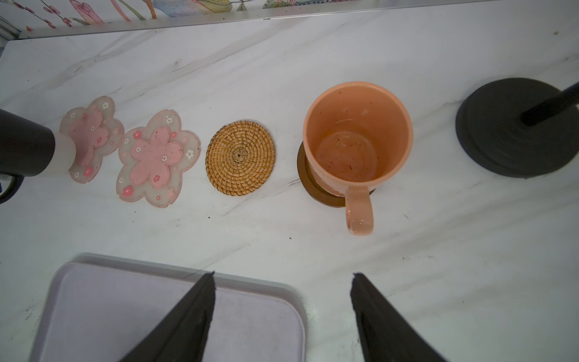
Input: Where does the peach-orange mug lie, in m, relative to the point between the gripper's closed fingertips? Use camera axes x right, y up, z backward.
Output: (0.087, 0.104, -0.137)
